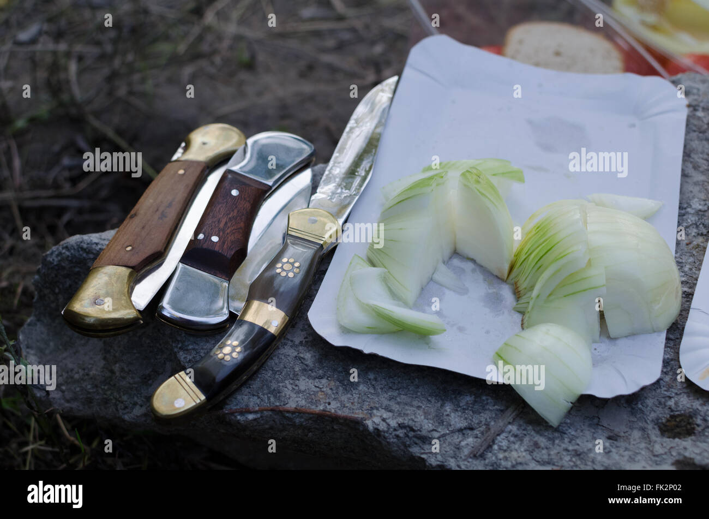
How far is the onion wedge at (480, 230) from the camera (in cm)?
65.1
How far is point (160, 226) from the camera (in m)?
0.647
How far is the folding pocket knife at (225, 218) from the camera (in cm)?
65.0
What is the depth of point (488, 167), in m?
0.679
